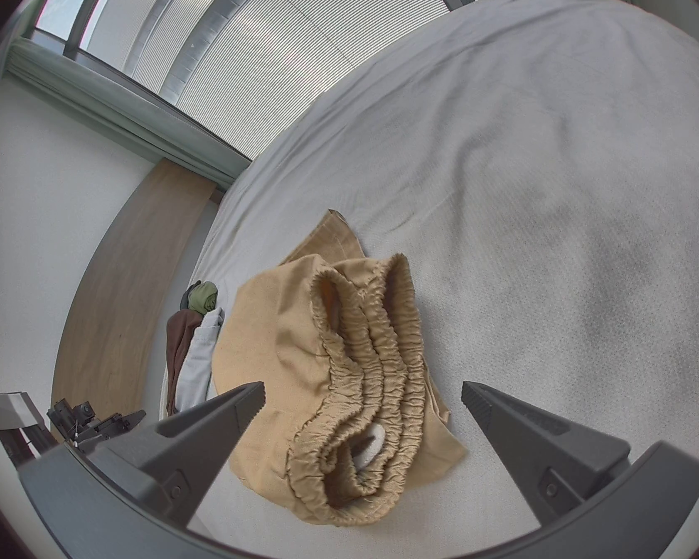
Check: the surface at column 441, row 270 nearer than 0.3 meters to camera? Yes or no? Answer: yes
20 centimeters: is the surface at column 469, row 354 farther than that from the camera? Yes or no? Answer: no
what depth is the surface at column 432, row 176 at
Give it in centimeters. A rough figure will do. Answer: 17 centimeters
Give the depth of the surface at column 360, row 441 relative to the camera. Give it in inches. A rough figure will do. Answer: 4 inches
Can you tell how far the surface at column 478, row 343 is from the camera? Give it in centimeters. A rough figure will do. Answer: 11 centimeters
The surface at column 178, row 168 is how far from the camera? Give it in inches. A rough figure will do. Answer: 40 inches
